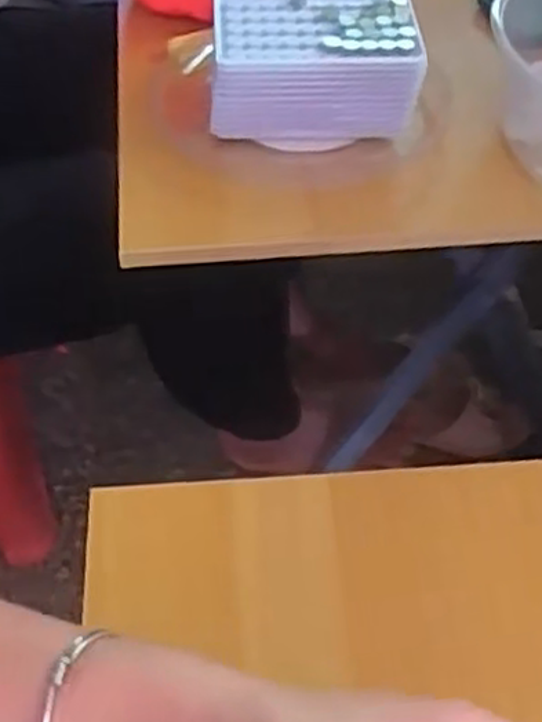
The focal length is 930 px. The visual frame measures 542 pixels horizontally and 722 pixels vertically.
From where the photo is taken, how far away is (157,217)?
0.586 m

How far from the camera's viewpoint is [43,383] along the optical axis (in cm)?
118.6

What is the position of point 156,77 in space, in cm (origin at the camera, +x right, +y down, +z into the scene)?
(-8.3, -20.8, 68.5)

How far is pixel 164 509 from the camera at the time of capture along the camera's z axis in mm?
491

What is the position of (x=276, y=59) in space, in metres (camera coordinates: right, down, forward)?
(0.004, -0.193, 0.595)

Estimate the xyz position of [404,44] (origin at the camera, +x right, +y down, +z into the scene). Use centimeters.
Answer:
(8.5, -20.0, 58.8)

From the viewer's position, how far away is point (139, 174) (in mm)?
613

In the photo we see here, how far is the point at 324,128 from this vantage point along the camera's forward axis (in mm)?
622

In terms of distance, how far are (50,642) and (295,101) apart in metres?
0.403

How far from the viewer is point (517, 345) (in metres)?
1.216

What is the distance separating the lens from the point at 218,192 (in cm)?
59.2

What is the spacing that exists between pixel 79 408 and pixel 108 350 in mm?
106

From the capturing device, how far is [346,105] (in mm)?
608

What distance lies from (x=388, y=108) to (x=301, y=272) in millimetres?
495

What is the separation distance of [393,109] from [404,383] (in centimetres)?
33.9

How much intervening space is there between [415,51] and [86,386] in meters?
0.705

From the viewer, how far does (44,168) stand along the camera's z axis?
2.226ft

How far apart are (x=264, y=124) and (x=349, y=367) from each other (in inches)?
22.34
